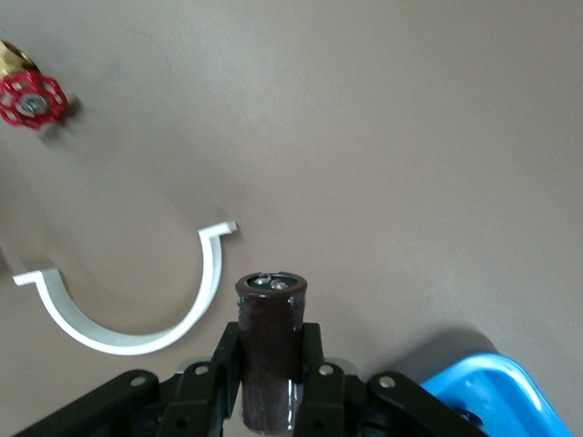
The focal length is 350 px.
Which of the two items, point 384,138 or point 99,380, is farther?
point 99,380

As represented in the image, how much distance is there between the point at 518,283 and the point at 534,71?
6.86 inches

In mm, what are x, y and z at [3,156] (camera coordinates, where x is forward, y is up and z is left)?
(323, 61, 269)

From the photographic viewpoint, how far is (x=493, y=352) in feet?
0.99

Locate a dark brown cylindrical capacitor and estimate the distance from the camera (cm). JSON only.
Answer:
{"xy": [271, 350], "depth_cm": 14.0}

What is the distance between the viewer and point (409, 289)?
30.3 cm

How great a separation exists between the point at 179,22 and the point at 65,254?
234 mm

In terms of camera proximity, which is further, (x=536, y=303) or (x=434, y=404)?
(x=536, y=303)

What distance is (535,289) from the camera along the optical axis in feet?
0.97

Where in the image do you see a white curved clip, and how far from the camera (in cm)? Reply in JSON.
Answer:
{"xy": [135, 343], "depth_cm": 30.7}

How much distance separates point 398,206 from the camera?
29.9 cm

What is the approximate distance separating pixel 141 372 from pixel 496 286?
0.29 metres

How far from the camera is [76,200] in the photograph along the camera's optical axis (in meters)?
0.32

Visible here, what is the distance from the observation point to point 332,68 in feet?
0.97

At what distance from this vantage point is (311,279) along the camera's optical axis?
0.31 m

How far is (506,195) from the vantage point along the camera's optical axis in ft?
0.95

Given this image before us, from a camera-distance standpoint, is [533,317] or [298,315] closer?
[298,315]

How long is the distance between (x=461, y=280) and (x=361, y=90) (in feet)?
0.60

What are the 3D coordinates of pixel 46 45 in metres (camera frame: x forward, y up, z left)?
(0.313, 0.158, 0.221)
